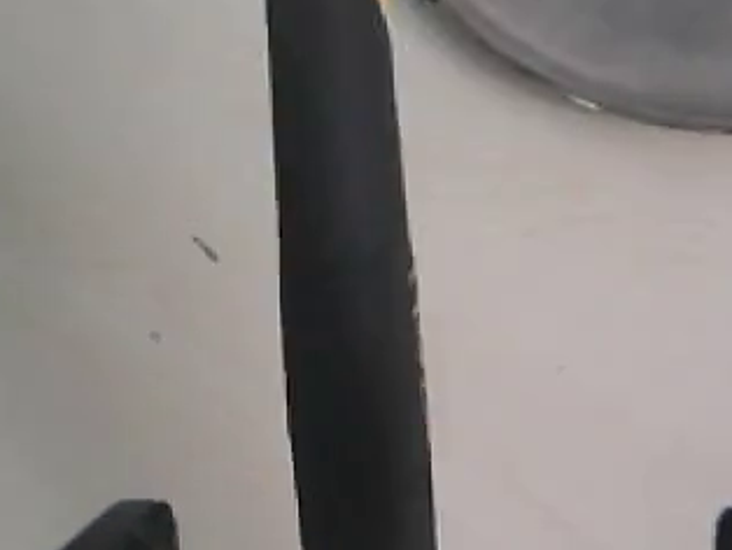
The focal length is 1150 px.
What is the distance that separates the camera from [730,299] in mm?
289

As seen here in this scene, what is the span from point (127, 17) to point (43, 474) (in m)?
0.162

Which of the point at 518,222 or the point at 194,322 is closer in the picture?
the point at 518,222

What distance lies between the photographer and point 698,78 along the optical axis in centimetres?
30.3

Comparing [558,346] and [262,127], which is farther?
[262,127]

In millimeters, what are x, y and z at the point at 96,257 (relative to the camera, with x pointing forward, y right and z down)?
(398, -91, -6)

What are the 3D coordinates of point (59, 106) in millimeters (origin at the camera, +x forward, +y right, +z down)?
(424, -110, -61)

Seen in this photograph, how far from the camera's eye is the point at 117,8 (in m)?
0.422

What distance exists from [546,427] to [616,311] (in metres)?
0.036

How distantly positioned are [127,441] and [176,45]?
13.7cm

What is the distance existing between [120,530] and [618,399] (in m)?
0.208

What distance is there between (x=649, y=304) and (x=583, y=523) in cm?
6.0

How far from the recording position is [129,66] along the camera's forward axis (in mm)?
413

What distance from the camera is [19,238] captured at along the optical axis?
16.43 inches

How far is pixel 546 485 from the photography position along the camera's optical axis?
0.300m

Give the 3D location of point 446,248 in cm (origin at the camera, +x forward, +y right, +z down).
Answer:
(33.3, 2.3, -0.8)

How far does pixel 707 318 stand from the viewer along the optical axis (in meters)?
0.291

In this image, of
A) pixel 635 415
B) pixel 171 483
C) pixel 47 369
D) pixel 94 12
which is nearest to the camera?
pixel 635 415

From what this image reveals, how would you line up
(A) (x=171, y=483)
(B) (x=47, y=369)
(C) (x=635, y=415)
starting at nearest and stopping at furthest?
(C) (x=635, y=415) < (A) (x=171, y=483) < (B) (x=47, y=369)

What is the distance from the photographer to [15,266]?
415 mm

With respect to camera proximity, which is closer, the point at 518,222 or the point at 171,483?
the point at 518,222

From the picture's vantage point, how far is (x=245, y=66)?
0.388 m

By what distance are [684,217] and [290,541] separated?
14.5 cm
